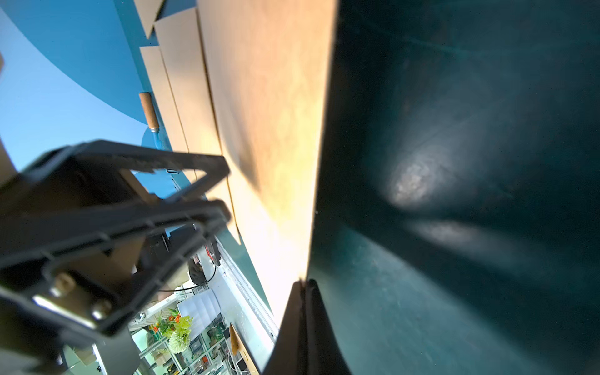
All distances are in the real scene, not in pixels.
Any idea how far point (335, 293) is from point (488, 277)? 96 millimeters.
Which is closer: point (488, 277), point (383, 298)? Point (488, 277).
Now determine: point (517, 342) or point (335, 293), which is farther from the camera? Point (335, 293).
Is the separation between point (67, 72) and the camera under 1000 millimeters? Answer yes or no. Yes.
